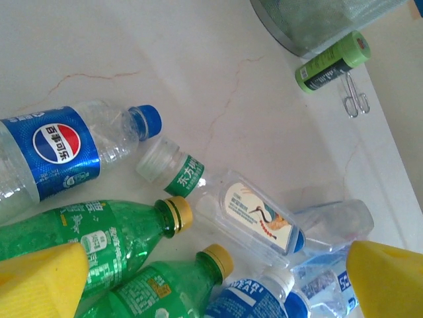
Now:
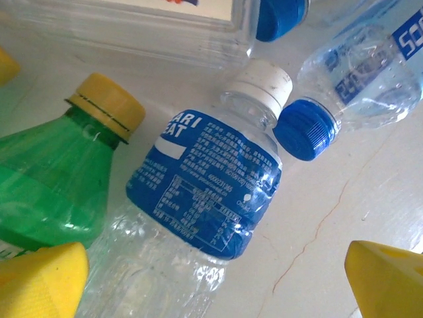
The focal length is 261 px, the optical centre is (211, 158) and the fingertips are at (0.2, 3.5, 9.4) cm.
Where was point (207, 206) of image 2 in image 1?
out of view
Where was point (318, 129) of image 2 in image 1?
[302, 313]
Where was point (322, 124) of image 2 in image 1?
[304, 311]
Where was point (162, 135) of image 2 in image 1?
[240, 289]
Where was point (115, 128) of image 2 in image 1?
[222, 275]
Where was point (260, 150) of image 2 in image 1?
[284, 315]
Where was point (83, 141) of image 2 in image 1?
[203, 275]
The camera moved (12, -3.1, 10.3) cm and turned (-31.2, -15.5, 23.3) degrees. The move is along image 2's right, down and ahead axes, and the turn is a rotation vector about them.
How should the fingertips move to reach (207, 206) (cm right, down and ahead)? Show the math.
In image 1: out of view, so can't triangulate
Depth ≈ 9.9 cm
Right of the camera = (x - centre x) * depth / focal length = (207 - 211) * 9.9 / 261 = -0.2 cm
Down from the camera = (y - centre y) * depth / focal length = (206 - 158) * 9.9 / 261 = 1.8 cm
From the fingertips = (right, down, depth) - fingertips = (-0.2, 1.8, 9.9) - (0.2, 3.5, 9.4) = (-0.4, -1.7, 0.5) cm
Would the fingertips close on that exact spot? maybe
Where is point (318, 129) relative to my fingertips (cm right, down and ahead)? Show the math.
In image 1: (302, 313)
Lens distortion: small
Without the rotation = (302, 313) rotated by (31.2, 15.5, -23.3) degrees = (404, 106)
Disparity in x = 404 - 318 = 86 px
Pixels from centre = 404 - 211 = 193 px
Depth = (focal length * move right - pixels from centre * move ahead) / disparity = (261 * 12 - 193 * 10.3) / 86 = (3132 - 1987.9) / 86 = 1144.1 / 86 = 13.3 cm
Right of the camera = (x - centre x) * depth / focal length = (318 - 211) * 13.3 / 261 = 5.5 cm
Down from the camera = (y - centre y) * depth / focal length = (129 - 158) * 13.3 / 261 = -1.5 cm
From the fingertips = (right, down, depth) - fingertips = (5.5, -1.5, 13.3) - (0.2, 3.5, 9.4) = (5.3, -5.0, 3.9) cm
Would the fingertips close on that exact spot? no
